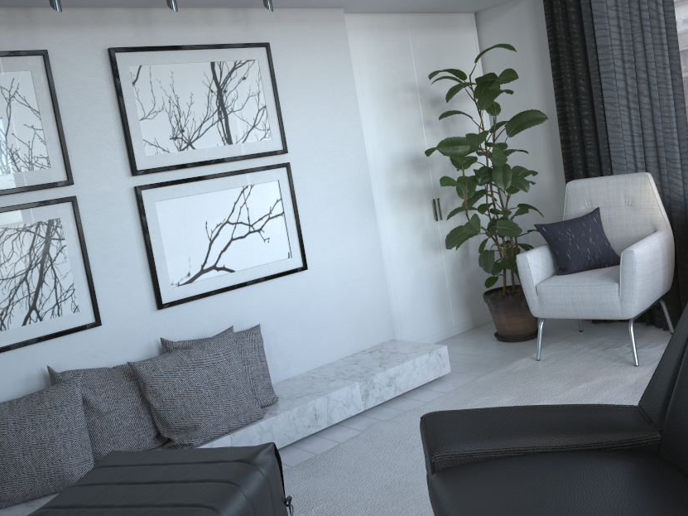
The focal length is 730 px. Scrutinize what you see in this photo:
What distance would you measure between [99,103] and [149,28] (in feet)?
1.33

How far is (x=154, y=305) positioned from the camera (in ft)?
10.0

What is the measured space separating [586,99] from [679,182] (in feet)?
2.14

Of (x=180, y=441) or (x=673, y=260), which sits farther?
(x=673, y=260)

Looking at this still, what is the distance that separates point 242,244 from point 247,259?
74 mm

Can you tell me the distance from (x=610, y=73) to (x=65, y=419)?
10.1 ft

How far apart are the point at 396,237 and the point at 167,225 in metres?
1.45

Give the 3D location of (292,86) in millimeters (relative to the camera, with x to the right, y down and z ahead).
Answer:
(-247, -826, 3511)

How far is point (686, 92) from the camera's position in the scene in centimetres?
369

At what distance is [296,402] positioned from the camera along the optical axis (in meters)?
3.10

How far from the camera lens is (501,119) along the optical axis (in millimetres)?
4543

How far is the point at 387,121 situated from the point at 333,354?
133cm

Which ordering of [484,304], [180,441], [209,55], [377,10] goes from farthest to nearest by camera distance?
[484,304]
[377,10]
[209,55]
[180,441]

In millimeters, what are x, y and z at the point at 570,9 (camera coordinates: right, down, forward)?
(1195, -1314, 3887)

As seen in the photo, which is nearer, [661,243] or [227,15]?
[227,15]

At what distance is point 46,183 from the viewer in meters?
2.75

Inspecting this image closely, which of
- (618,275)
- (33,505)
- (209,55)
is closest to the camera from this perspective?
(33,505)

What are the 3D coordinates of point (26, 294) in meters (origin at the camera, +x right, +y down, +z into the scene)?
(-1.19, 0.14, 2.71)

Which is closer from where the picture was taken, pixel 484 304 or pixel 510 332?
pixel 510 332

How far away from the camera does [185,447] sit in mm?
2741

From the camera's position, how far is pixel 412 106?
417 centimetres

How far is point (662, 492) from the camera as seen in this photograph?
1.51 meters

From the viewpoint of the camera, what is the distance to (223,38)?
3270 mm
